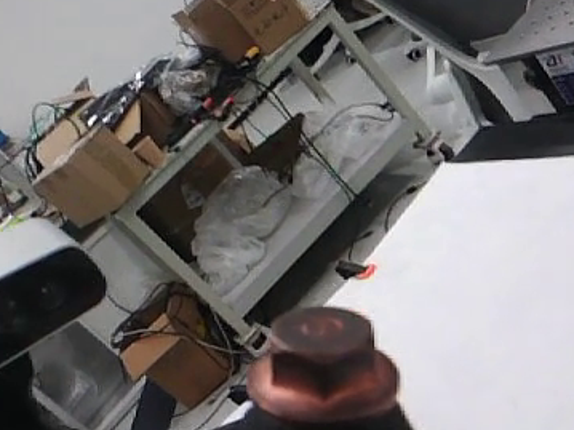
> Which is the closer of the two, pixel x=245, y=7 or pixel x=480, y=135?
pixel x=480, y=135
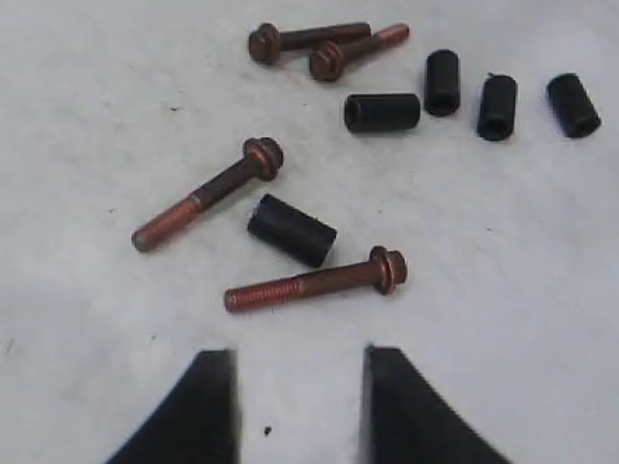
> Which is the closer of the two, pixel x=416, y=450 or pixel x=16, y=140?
pixel x=416, y=450
